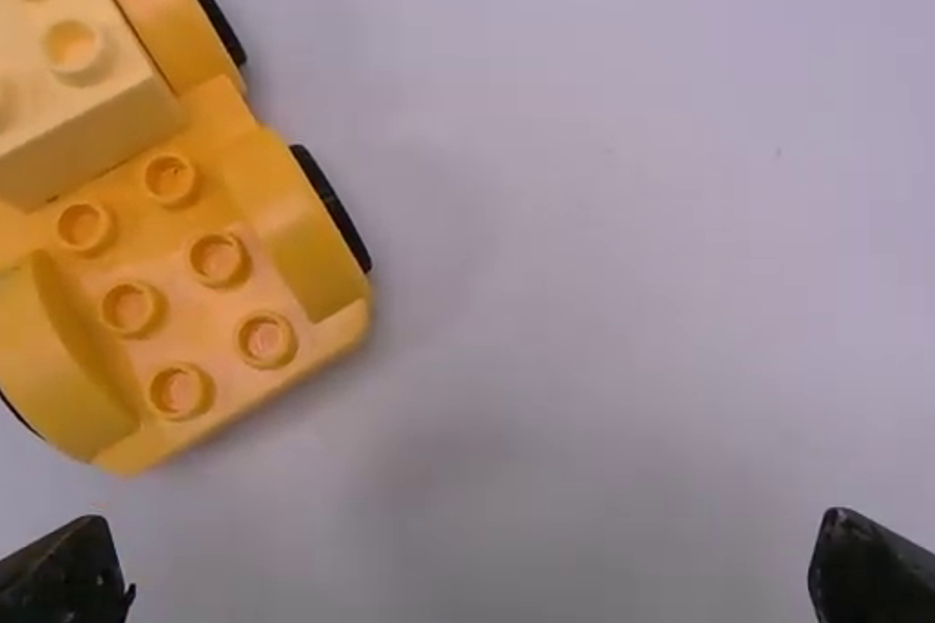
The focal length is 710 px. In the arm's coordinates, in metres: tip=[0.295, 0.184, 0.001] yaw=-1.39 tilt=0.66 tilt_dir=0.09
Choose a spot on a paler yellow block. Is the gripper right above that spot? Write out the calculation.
Paler yellow block: pixel (28, 53)
Spot straight below the gripper: (453, 522)
Offset right in the image ≈ -0.065 m
Offset up in the image ≈ 0.072 m
Image right, in the arm's axes = (cos(yaw), sin(yaw)) = (cos(-1.39), sin(-1.39)) = (0.180, -0.984)
Image up, in the arm's axes = (-sin(yaw), cos(yaw)) = (0.984, 0.180)
Move = offset right * image right + offset up * image up = -0.065 * (0.180, -0.984) + 0.072 * (0.984, 0.180) = (0.059, 0.077) m
Goal = tip + move = (0.295, 0.184) + (0.059, 0.077) = (0.354, 0.261) m
Distance to move = sqrt(0.059^2 + 0.077^2) = 0.097 m
Lined up (within 0.02 m)? 0.097 >= 0.02, so no
